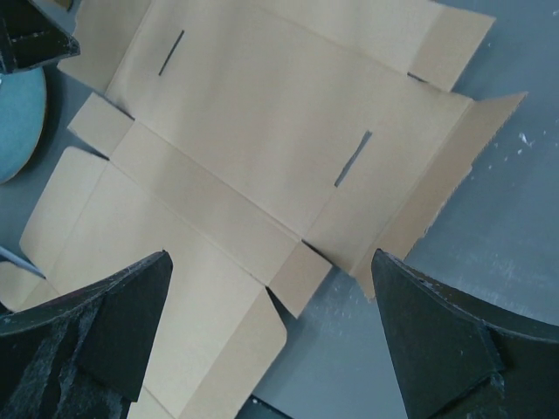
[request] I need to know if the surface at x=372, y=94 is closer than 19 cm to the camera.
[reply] No
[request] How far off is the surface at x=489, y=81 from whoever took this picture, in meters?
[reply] Roughly 0.289 m from the viewpoint.
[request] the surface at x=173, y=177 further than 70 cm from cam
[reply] No
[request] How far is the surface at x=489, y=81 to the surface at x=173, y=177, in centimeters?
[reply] My estimate is 32.6 cm.
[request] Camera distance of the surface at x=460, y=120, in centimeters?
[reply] Somewhere near 29.5 cm.
